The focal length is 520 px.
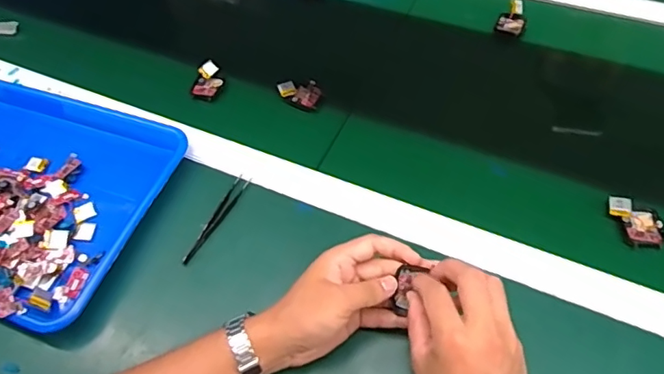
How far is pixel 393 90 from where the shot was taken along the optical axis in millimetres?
1345

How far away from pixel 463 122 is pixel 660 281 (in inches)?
31.17

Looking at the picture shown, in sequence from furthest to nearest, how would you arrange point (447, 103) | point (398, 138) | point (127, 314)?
point (447, 103)
point (398, 138)
point (127, 314)

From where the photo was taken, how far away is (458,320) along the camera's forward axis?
374 millimetres

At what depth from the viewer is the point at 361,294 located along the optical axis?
0.43 m

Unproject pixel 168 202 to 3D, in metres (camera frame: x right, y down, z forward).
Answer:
(-0.172, 0.015, 0.543)

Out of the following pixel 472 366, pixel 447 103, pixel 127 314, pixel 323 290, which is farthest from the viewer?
pixel 447 103

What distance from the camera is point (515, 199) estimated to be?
569 mm

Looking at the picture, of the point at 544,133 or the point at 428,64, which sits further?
the point at 428,64

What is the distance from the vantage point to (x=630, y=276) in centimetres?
51.0

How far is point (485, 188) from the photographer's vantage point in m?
0.58

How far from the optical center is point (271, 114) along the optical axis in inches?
24.92

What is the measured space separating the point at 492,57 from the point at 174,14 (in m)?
1.20

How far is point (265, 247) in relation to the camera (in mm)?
535

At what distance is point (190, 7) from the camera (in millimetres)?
1866

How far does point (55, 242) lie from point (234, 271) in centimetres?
18.3

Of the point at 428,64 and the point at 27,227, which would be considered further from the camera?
the point at 428,64

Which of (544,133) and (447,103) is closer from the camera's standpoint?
(544,133)

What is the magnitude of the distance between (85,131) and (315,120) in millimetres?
274

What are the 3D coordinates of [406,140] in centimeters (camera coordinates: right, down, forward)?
(8.7, -5.5, 60.8)

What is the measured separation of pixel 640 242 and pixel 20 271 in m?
0.60

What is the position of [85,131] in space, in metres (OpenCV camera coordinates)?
(-0.292, -0.067, 0.608)

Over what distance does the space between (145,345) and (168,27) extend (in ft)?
5.42
